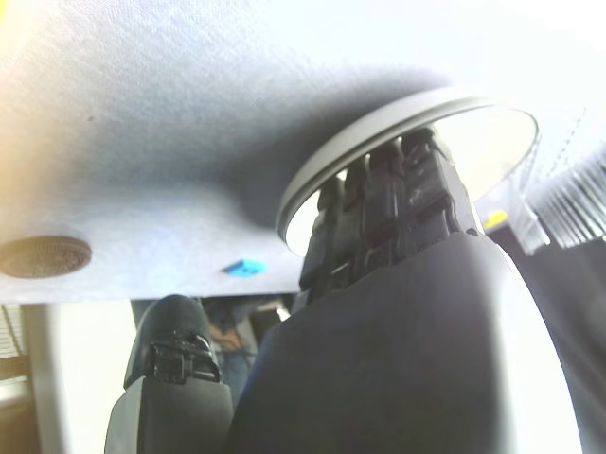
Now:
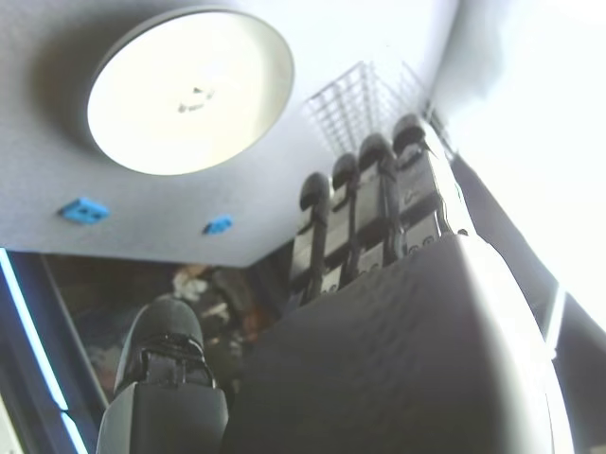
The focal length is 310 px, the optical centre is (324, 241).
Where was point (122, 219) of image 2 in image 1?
[273, 269]
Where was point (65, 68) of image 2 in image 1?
[263, 164]
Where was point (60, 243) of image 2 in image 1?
[217, 289]
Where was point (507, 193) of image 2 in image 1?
out of view
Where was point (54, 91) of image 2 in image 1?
[247, 184]
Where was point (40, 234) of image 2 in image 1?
[204, 285]
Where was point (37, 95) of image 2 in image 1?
[230, 189]
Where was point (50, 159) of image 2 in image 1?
[228, 235]
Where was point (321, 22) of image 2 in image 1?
[559, 74]
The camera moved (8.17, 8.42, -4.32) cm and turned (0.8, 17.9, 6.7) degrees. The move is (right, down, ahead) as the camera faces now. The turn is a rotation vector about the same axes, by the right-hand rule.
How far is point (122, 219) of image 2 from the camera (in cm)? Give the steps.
Match in image 1: (273, 269)
Lens distortion: small
With the camera's turn undone = (273, 269) rotated by (-0.8, -17.9, -6.7) degrees = (169, 289)
Parallax in y = 289 - 219 = 70 px
Pixels from centre = 289 - 241 = 48 px
Depth = (focal length * move down - pixels from centre * move ahead) / parallax = (310 * 8.42 - 48 * (-4.32)) / 70 = (2610.2 - (-207.36)) / 70 = 2817.56 / 70 = 40.3 cm
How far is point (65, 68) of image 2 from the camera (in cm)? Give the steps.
Match in image 1: (263, 164)
Lens distortion: small
With the camera's turn undone = (263, 164) rotated by (-0.8, -17.9, -6.7) degrees = (143, 174)
Parallax in y = 174 - 68 = 106 px
Pixels from centre = 174 - 241 = -67 px
Depth = (focal length * move down - pixels from centre * move ahead) / parallax = (310 * 8.42 - (-67) * (-4.32)) / 106 = (2610.2 - 289.44) / 106 = 2320.76 / 106 = 21.9 cm
